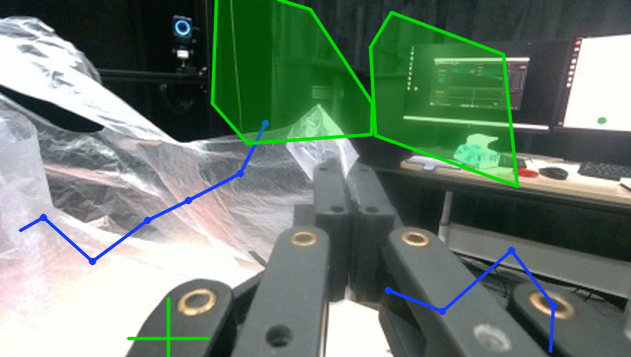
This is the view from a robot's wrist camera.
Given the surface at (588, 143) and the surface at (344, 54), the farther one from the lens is the surface at (344, 54).
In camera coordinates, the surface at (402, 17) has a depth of 1.87 meters.
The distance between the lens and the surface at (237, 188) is 0.17 meters.
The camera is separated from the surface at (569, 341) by 0.05 meters.
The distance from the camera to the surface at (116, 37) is 1.33 meters.
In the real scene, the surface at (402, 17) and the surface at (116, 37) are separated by 1.48 meters, point to point.
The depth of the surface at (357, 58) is 2.05 meters.
